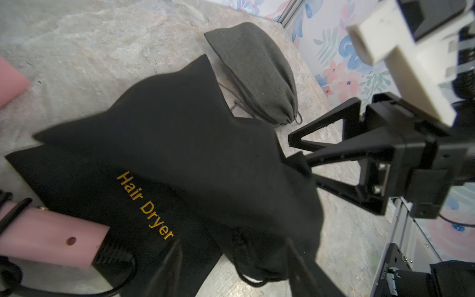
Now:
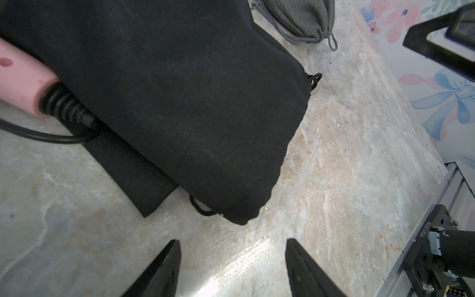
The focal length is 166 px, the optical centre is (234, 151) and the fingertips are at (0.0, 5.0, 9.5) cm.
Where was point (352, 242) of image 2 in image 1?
out of view
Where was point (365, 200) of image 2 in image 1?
[336, 258]
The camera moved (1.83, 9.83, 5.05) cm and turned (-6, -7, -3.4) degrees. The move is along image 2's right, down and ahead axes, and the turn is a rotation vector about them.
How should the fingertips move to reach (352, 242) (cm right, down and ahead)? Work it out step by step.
Same point in image 1: out of view, so can't triangulate
Depth ~ 22.1 cm
Right of the camera ~ 15.8 cm
Down from the camera ~ 11.4 cm
Offset = (right, down, depth) - fingertips = (15.8, 11.4, 22.1) - (0.0, 5.0, 9.5) = (15.8, 6.4, 12.6) cm
Is that point where the fingertips would close? no
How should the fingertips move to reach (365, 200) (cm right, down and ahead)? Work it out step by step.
Same point in image 1: (336, 258)
Lens distortion: small, but non-square pixels can throw off triangulation
Depth ~ 25.5 cm
Right of the camera ~ 20.2 cm
Down from the camera ~ 7.1 cm
Offset = (right, down, depth) - fingertips = (20.2, 7.1, 25.5) - (0.0, 5.0, 9.5) = (20.2, 2.1, 16.0) cm
Is that point where the fingertips would close? no
